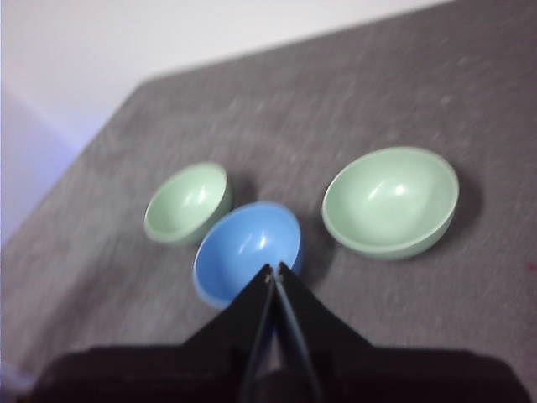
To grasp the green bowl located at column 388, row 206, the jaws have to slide right.
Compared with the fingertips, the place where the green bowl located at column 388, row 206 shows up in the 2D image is higher.
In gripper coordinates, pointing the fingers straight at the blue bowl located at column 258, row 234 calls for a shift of 22 mm left and 148 mm down.
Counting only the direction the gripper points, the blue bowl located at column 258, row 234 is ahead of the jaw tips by 328 mm.
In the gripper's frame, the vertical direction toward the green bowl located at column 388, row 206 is down.
